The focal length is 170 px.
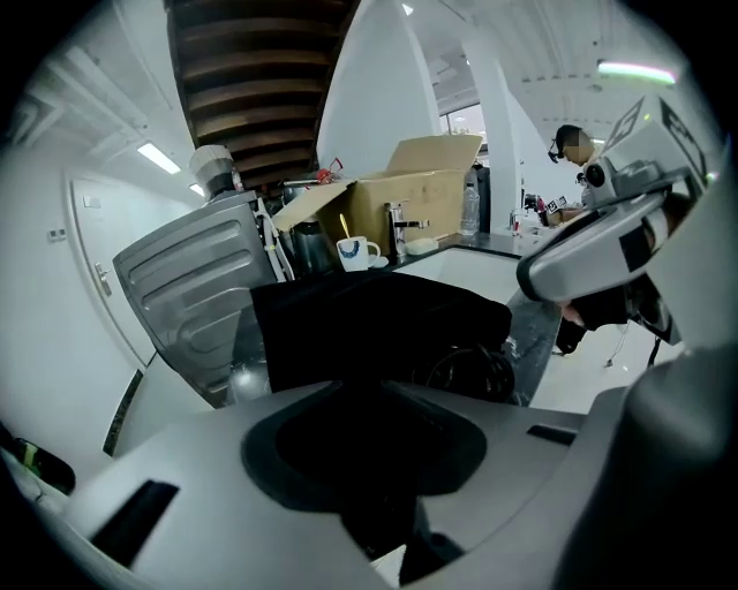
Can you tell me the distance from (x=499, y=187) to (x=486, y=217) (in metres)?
0.344

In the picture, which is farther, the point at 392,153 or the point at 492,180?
the point at 492,180

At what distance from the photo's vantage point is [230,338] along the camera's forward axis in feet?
1.680

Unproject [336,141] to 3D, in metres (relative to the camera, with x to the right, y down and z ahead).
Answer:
(-0.349, -1.709, 1.528)

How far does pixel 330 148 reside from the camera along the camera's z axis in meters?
1.674

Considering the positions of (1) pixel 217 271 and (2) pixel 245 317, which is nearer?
(2) pixel 245 317

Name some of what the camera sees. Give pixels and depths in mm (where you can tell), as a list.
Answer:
- black bag [370, 327]
- dark looped cord [468, 372]
- grey metal appliance [190, 288]
- cardboard box [404, 195]: 529 mm

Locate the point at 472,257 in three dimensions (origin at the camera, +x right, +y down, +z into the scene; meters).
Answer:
(0.354, -0.131, 0.533)

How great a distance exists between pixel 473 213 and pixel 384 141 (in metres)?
0.970

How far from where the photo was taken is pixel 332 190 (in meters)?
0.477

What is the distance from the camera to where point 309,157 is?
5.809 feet

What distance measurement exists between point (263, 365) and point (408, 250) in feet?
1.695

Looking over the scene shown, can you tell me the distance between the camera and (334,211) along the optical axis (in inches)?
25.17

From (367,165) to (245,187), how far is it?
155.8 centimetres

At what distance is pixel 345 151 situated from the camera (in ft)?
4.875

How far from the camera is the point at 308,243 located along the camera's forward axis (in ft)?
4.599

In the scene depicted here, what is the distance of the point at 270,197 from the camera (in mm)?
1913

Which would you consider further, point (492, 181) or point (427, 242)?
point (492, 181)
